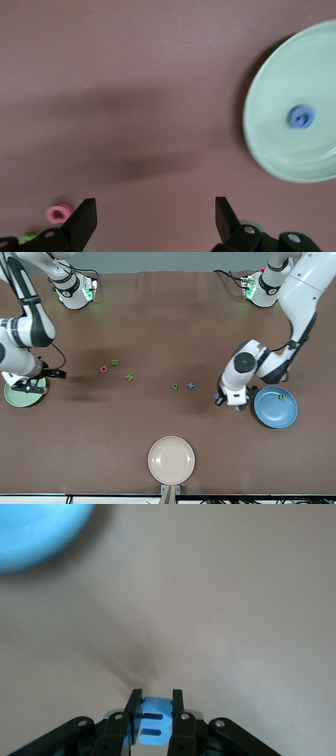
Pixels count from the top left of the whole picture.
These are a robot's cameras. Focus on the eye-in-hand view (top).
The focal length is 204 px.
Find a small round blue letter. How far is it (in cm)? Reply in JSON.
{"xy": [300, 117], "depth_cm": 26.2}
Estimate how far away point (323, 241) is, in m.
0.332
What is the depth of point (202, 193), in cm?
29.8
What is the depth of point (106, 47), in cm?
23.8
